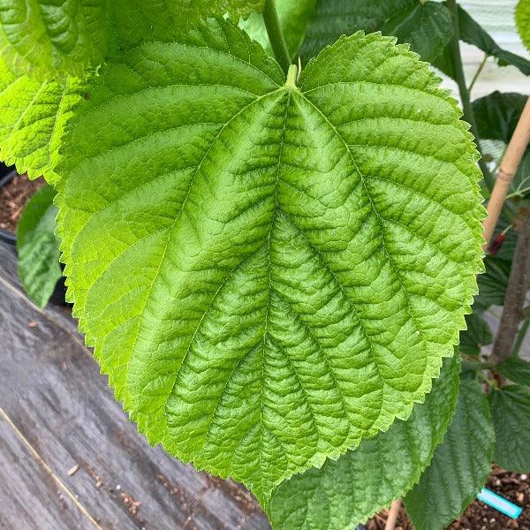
Need depth of the blue plant tag @ [499, 503] from the camera. Tell me briefly.
118.6cm, roughly.
In this image, which is closer: the spot at [94, 419] or the spot at [288, 147]? Tell me briefly.
The spot at [288, 147] is closer.
Measure how far the blue plant tag @ [499, 503] and the spot at [390, 330] are from each other. Tell me briefly.
Around 55.4cm, point to point.
What's the depth of the spot at [215, 215] in this frame? Tell me briefly.
It's 71.3cm away.
